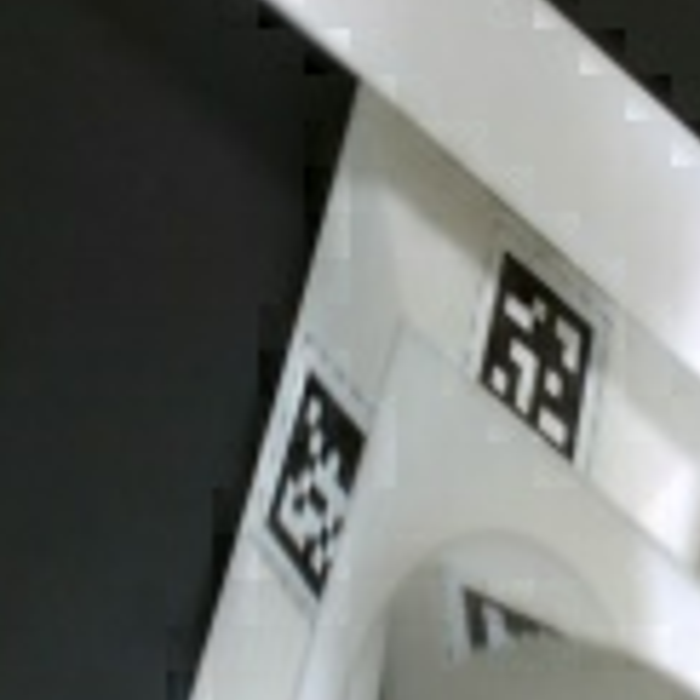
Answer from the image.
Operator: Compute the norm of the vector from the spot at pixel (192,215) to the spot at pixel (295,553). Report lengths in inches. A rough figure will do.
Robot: about 2 in
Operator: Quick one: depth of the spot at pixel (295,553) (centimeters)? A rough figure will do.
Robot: about 18 cm
